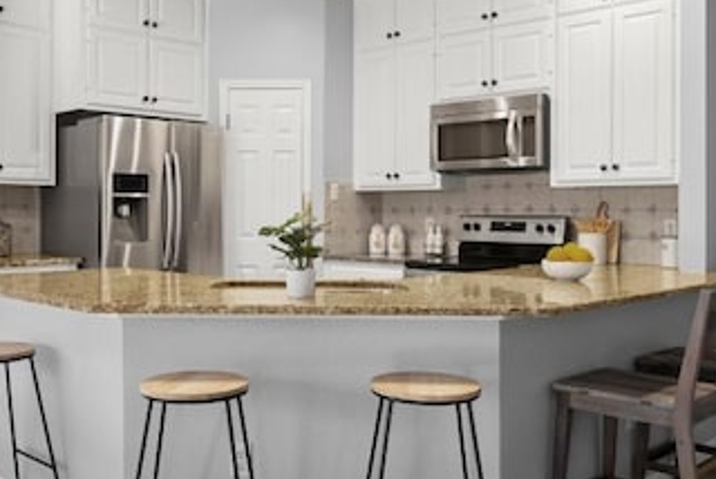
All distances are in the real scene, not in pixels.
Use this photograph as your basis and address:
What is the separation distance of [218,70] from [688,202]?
9.66 ft

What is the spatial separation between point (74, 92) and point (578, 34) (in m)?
2.88

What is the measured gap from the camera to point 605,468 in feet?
10.8

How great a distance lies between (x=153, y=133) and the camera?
4989 mm

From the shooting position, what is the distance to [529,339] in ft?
9.38

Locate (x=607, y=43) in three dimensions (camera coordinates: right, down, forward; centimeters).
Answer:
(131, -104, 454)

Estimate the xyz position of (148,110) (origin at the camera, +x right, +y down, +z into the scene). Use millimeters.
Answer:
(-1315, -807, 5167)

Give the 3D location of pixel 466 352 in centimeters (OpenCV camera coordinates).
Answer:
(34, 36, 275)

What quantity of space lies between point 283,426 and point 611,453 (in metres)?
1.27

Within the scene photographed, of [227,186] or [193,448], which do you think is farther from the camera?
[227,186]

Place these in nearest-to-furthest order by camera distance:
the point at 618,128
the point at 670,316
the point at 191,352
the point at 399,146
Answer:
1. the point at 191,352
2. the point at 670,316
3. the point at 618,128
4. the point at 399,146

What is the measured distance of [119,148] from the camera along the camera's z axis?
15.7 ft

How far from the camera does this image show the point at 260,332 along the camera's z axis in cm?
276

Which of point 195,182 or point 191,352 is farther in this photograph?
point 195,182

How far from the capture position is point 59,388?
9.86 ft

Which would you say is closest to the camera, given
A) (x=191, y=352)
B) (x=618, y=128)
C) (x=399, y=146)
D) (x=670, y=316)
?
(x=191, y=352)

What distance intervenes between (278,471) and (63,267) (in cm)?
250

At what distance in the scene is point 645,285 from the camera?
3373mm

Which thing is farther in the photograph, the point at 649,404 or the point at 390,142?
the point at 390,142

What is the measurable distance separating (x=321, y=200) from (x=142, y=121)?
1271 mm

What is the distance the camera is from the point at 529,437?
289 cm

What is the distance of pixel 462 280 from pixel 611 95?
5.59 feet

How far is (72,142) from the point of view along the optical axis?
488cm
